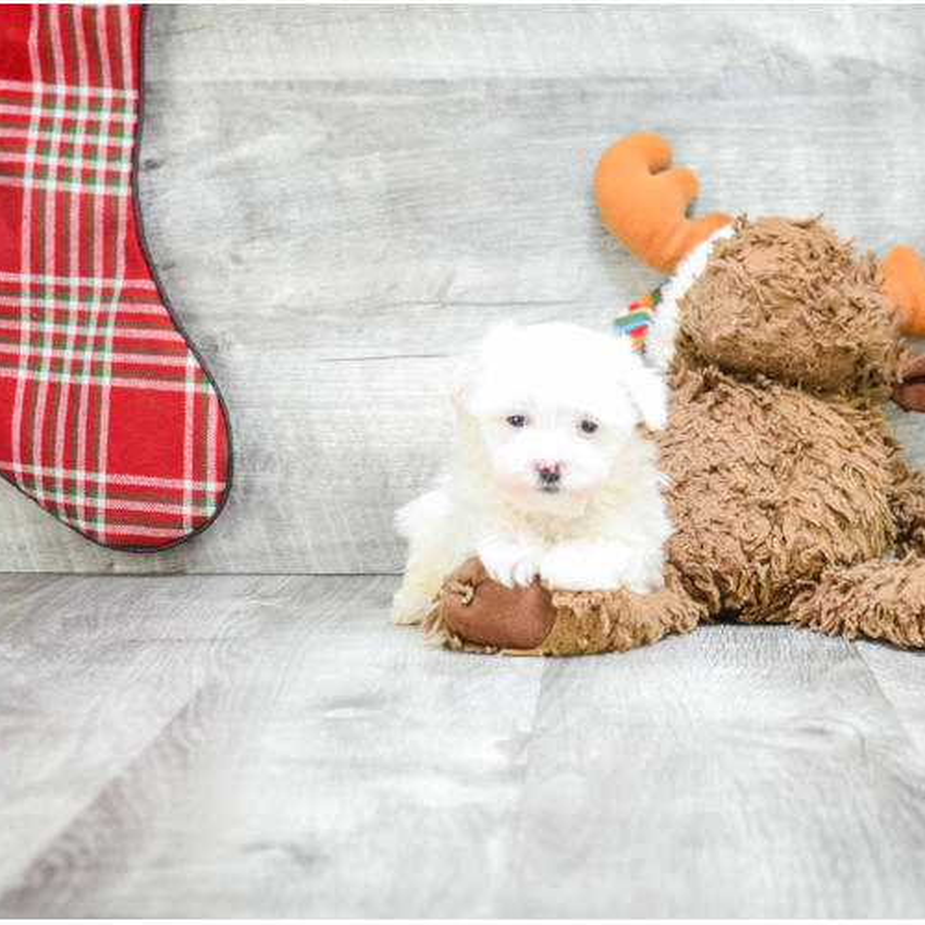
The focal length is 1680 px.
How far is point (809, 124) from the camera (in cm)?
113.7
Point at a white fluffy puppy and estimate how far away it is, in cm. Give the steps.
Position in the image: (544, 470)
Edge pixels: (415, 622), (622, 337)
Apparent size = √((622 − 415)² + (622 − 337)²) = 352 px
Physical size ≈ 19.0 cm
Depth = focal length × physical size ÷ apparent size = 1680 × 19.0 ÷ 352 = 90.7 cm
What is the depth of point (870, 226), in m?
1.137
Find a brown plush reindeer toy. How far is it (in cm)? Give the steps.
Position in the image: (794, 441)
Edge pixels: (661, 141), (827, 629)
Apparent size = √((827 − 661)² + (629 − 141)²) = 515 px
Physical size ≈ 30.4 cm
Depth = focal length × physical size ÷ apparent size = 1680 × 30.4 ÷ 515 = 99.2 cm
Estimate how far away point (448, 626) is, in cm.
91.9
